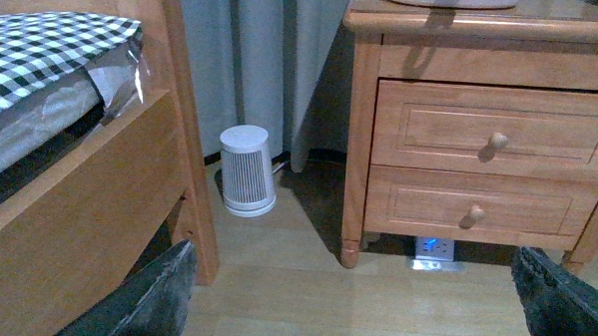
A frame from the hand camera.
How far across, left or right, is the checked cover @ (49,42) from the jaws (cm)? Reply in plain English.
I need to move sideways to line up with the checked cover @ (49,42), and the move is 26.7 cm to the left.
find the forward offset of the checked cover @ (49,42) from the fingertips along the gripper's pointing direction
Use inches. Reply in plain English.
Along the tool axis, the checked cover @ (49,42) sits beyond the tool tip by 12.4 in.
